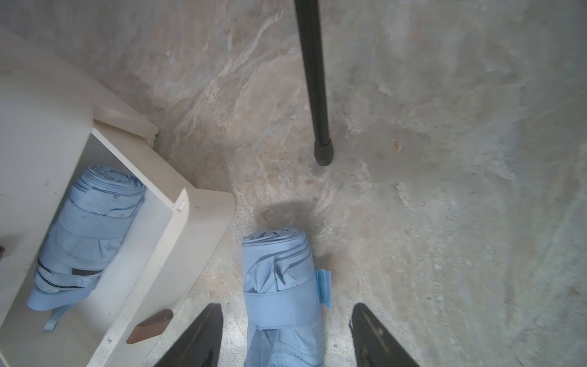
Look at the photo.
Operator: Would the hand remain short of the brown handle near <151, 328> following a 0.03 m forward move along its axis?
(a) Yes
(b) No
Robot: a
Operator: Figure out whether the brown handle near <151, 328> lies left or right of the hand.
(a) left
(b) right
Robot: a
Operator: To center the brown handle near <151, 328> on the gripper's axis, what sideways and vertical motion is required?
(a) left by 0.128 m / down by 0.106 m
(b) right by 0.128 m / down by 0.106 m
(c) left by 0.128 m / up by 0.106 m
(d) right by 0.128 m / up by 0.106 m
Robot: a
